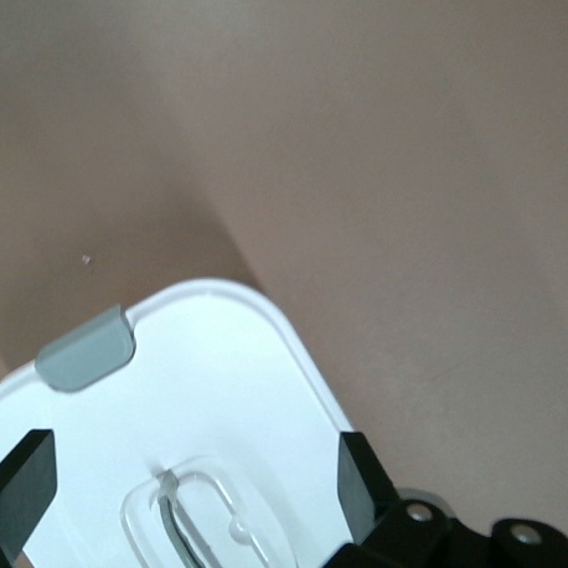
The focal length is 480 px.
If the clip swapped spots with whatever lies at the centre of the frame, would the centre item head right or left?
left
Which object has less sideways clearance from the picture's left border, the clip or the lid?
the clip
